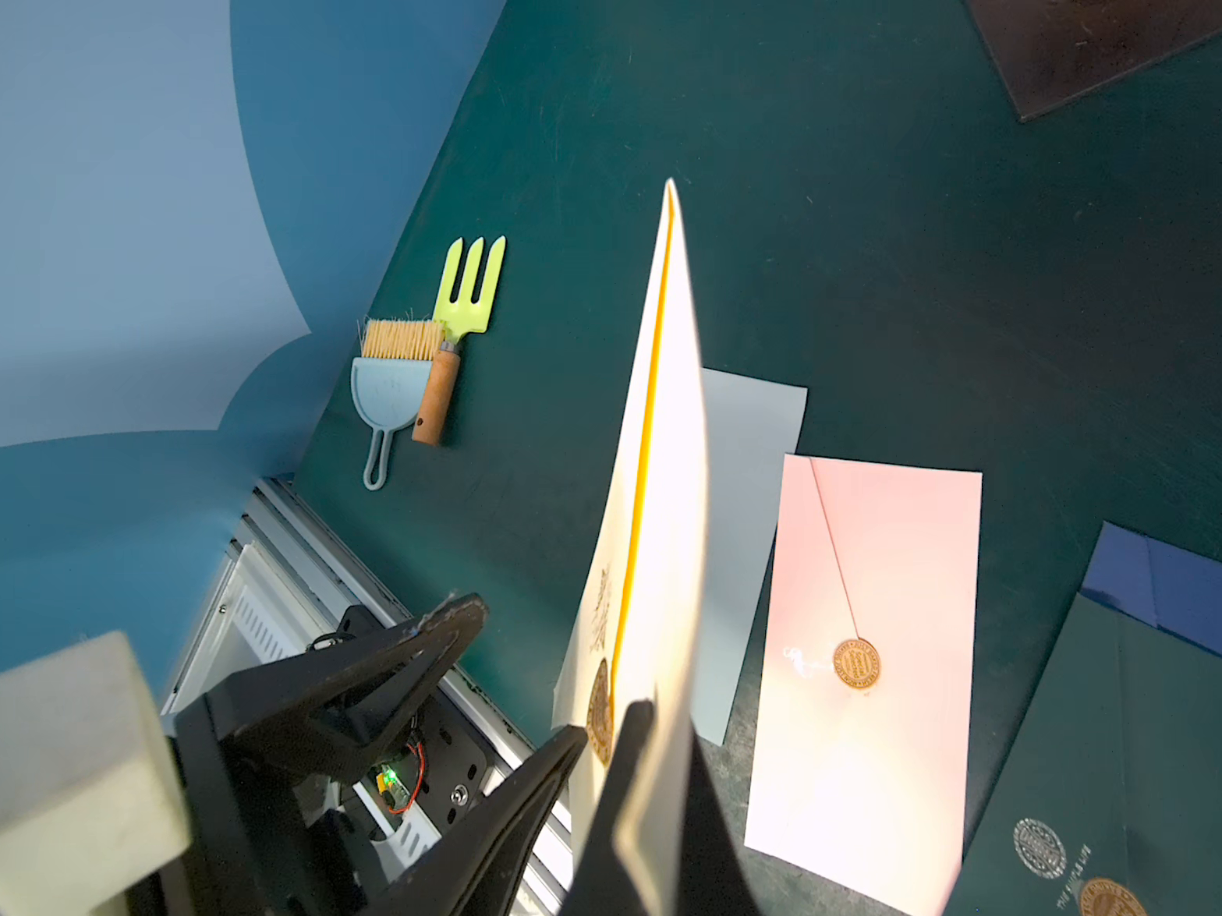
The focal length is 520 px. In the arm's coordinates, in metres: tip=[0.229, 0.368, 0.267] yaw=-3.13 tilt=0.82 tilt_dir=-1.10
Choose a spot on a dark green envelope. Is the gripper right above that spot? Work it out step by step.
Dark green envelope: at (1187, 784)
Going straight down, the gripper lands at: (822, 629)
Gap right in the picture ≈ 0.155 m
Gap up in the picture ≈ -0.058 m
Picture right, in the arm's axes = (cos(yaw), sin(yaw)) = (cos(-3.13), sin(-3.13)) = (-1.000, -0.012)
Picture up, in the arm's axes = (-sin(yaw), cos(yaw)) = (0.012, -1.000)
Move = gap right × picture right + gap up × picture up = 0.155 × (-1.000, -0.012) + (-0.058) × (0.012, -1.000) = (-0.156, 0.056) m
New position = tip + move = (0.229, 0.368) + (-0.156, 0.056) = (0.073, 0.424) m
Length of the move = √((-0.156)² + 0.056²) = 0.166 m
Lined up (within 0.02 m)? 0.166 ≥ 0.02, so no
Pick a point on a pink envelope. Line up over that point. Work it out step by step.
Pink envelope: at (859, 755)
Going straight down, the gripper lands at: (822, 629)
Gap right in the picture ≈ 0.015 m
Gap up in the picture ≈ -0.063 m
Picture right, in the arm's axes = (cos(yaw), sin(yaw)) = (cos(-3.13), sin(-3.13)) = (-1.000, -0.012)
Picture up, in the arm's axes = (-sin(yaw), cos(yaw)) = (0.012, -1.000)
Move = gap right × picture right + gap up × picture up = 0.015 × (-1.000, -0.012) + (-0.063) × (0.012, -1.000) = (-0.016, 0.063) m
New position = tip + move = (0.229, 0.368) + (-0.016, 0.063) = (0.213, 0.431) m
Length of the move = √((-0.016)² + 0.063²) = 0.065 m
Lined up to begin with (within 0.02 m)? 0.065 ≥ 0.02, so no
